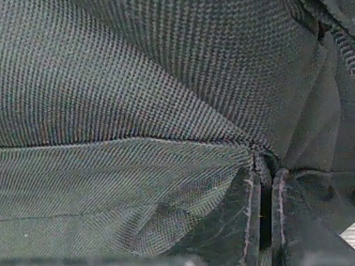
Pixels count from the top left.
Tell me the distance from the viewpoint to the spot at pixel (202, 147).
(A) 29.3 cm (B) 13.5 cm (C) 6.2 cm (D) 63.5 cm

(B) 13.5 cm

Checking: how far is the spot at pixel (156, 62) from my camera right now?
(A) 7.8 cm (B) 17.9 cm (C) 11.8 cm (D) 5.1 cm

(C) 11.8 cm

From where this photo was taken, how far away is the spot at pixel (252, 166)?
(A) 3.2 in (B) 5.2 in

(B) 5.2 in

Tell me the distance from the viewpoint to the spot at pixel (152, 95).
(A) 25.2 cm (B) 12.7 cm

(B) 12.7 cm

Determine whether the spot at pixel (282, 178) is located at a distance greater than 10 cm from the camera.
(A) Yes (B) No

(A) Yes

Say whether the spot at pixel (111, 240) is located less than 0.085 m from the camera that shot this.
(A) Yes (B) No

(B) No

